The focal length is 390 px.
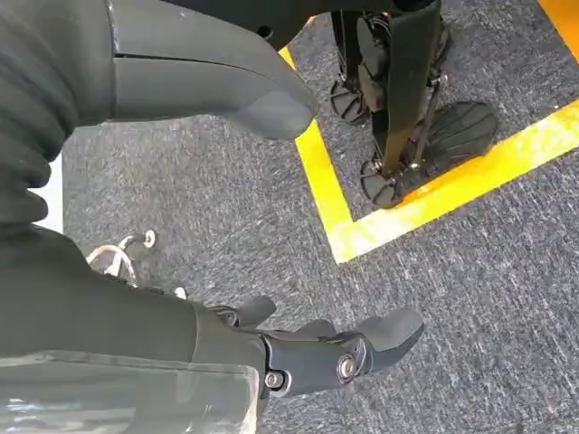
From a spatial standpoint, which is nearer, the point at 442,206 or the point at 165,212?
the point at 442,206

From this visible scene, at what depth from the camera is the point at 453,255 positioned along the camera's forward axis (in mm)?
581

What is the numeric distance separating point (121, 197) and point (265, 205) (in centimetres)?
54.7

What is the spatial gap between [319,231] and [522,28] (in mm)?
464

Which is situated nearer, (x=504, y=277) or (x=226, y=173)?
(x=504, y=277)

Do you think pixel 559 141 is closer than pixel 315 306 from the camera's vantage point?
Yes

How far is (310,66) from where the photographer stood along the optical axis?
821 millimetres

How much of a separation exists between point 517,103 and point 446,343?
0.373m

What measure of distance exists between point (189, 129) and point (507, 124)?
2.463ft

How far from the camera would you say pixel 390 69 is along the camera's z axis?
375 mm

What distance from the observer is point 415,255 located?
0.617m

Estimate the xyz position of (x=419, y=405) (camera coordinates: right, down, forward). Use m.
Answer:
(0.196, 0.286, 0.575)

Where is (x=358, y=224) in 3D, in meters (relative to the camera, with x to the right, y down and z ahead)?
(0.124, 0.014, 0.690)

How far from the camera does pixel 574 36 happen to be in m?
0.526

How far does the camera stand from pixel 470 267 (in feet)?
1.848

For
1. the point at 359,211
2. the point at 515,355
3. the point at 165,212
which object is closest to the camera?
the point at 515,355

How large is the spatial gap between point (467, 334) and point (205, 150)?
0.710 m

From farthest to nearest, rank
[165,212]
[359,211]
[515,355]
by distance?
[165,212] → [359,211] → [515,355]

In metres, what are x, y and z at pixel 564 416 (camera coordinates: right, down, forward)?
(0.348, 0.253, 0.466)

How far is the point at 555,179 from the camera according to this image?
1.684 ft

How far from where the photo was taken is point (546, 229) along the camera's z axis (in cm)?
51.0

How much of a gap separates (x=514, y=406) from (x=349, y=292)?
0.959 ft

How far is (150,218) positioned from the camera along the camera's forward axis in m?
1.063
